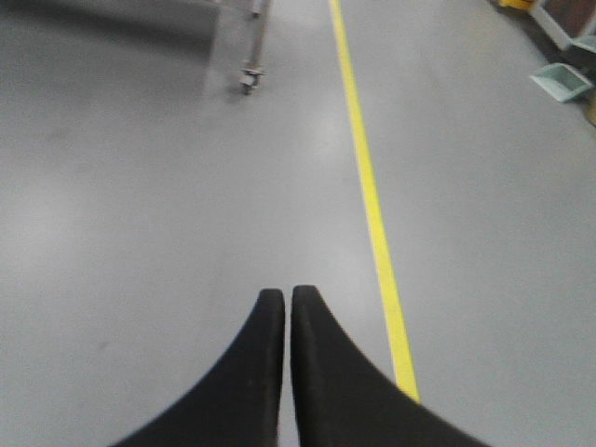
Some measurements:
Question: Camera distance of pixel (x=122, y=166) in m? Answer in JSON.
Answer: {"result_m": 1.50}

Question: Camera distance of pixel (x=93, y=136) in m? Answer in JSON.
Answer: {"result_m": 1.56}

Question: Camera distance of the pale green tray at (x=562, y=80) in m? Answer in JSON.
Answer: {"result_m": 2.83}

